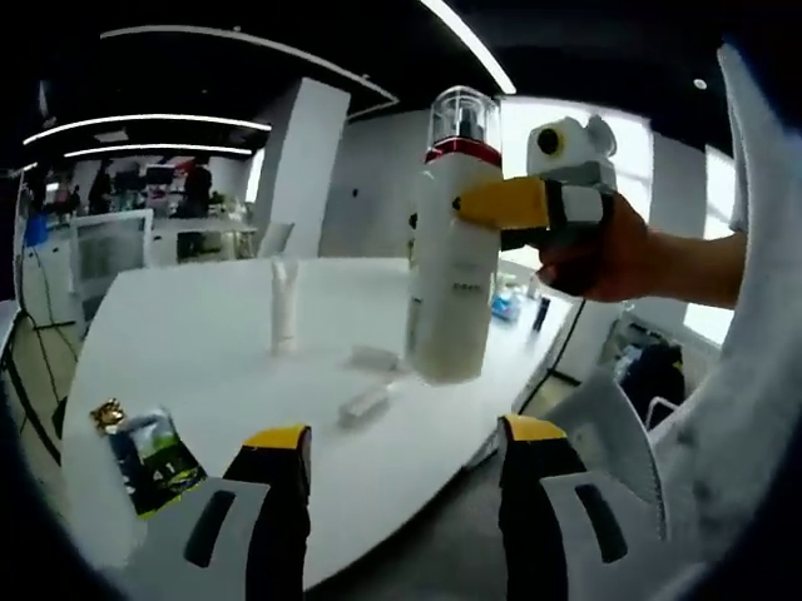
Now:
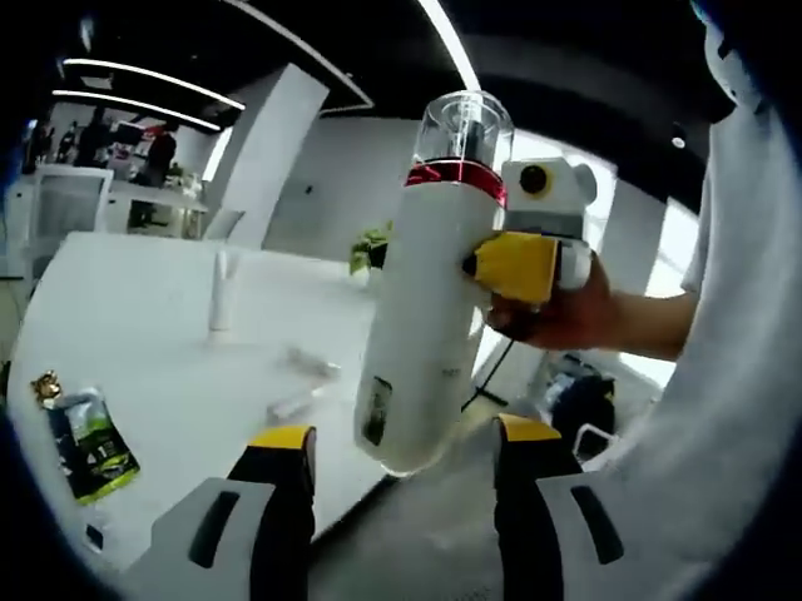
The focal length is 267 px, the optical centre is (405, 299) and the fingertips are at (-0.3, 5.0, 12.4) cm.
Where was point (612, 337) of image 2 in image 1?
[662, 284]
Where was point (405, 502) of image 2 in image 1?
[484, 490]
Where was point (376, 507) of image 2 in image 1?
[459, 496]
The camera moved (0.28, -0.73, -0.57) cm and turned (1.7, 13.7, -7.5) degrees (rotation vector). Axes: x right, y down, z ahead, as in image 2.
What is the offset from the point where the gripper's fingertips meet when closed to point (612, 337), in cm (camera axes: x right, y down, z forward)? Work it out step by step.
Match in image 1: (662, 284)
Lens distortion: too large to triangulate
Depth ≈ 17.7 cm
Right of the camera ≈ 17.8 cm
Down from the camera ≈ 3.2 cm
From the fingertips = (right, down, depth) − fingertips = (17.8, 3.2, 17.7) − (-0.3, 5.0, 12.4) = (18.1, -1.8, 5.3) cm
Between the fingers? no
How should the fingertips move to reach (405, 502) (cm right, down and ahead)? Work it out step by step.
Match in image 1: (484, 490)
Lens distortion: too large to triangulate
Depth ≈ 26.6 cm
Right of the camera ≈ -0.1 cm
Down from the camera ≈ 25.8 cm
From the fingertips = (right, down, depth) − fingertips = (-0.1, 25.8, 26.6) − (-0.3, 5.0, 12.4) = (0.2, 20.8, 14.2) cm
Between the fingers? no
